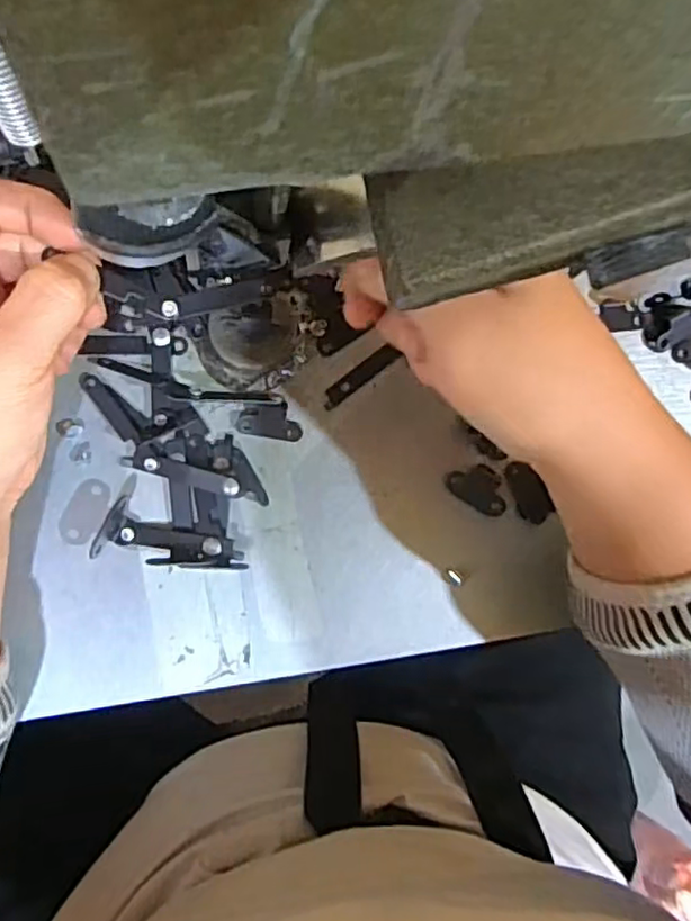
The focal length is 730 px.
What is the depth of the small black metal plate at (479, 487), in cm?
32.9
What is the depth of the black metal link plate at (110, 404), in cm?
32.4
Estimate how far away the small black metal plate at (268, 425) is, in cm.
32.6
